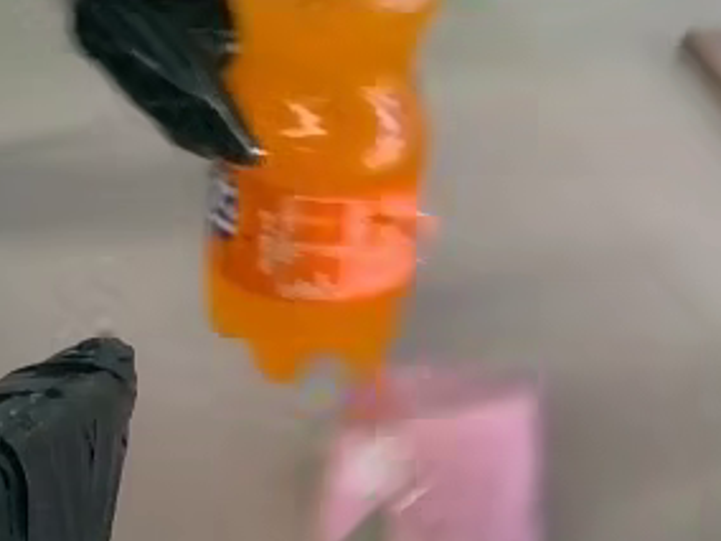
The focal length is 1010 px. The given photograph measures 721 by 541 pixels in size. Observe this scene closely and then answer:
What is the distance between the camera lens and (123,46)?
0.269 m

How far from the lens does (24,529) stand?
0.073 m

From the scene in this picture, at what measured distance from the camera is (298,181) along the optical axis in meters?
0.253

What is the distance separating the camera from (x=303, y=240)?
0.260 m

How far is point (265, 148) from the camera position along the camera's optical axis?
0.252 metres

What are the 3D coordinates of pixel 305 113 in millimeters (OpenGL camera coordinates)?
(-13, 38, -246)

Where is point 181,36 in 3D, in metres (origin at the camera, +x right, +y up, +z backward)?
(-0.048, 0.063, -0.270)

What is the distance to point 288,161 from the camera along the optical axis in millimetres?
251

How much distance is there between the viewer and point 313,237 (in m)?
0.260

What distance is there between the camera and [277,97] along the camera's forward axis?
246mm

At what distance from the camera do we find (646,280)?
41.4 cm
